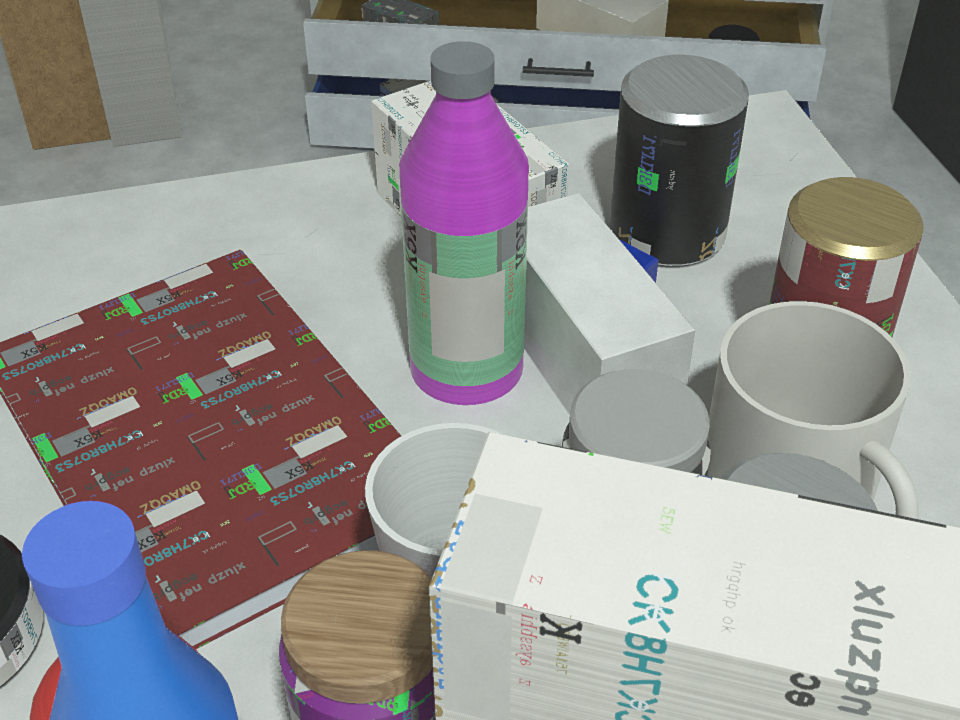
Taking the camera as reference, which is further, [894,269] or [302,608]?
[894,269]

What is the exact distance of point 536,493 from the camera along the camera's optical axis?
1.233ft

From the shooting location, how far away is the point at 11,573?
588 millimetres

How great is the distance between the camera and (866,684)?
0.329 m

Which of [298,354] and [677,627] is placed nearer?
[677,627]

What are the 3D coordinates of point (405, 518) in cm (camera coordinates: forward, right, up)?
(57.6, -3.3, -7.1)

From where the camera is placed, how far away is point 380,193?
0.854 metres

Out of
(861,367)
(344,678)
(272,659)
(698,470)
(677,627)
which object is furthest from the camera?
(861,367)

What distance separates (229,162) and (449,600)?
191.2cm

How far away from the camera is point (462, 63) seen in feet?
1.961

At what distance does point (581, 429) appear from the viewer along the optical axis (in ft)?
1.729

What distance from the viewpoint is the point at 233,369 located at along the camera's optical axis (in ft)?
2.332

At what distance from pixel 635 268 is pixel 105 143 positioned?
1.721 m

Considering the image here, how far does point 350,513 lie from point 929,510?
0.294 meters

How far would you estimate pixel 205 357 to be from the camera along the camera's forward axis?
718 millimetres

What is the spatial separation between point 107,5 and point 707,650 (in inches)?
75.84

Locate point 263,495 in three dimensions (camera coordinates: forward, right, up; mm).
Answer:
(645, -108, -68)
